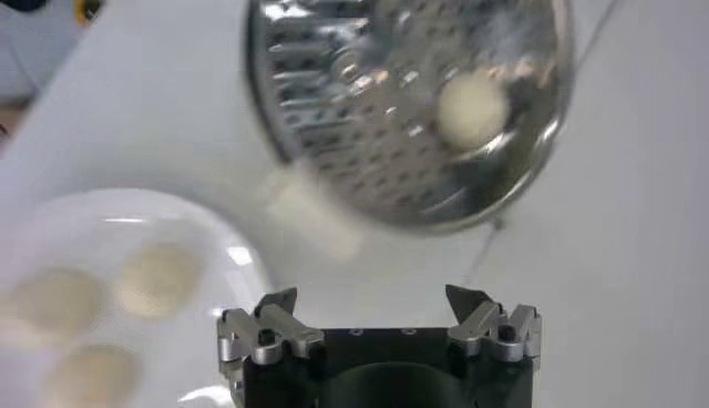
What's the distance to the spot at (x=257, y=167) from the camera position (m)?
It's 0.459 m away.
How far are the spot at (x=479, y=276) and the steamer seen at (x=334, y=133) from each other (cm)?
Roughly 38.6 cm.
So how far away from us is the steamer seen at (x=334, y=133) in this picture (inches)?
Roughly 13.4 in.
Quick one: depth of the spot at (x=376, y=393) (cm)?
Close to 12.6 cm.
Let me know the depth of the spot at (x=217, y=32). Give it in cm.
About 42.6 cm.
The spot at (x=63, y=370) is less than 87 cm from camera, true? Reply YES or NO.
YES
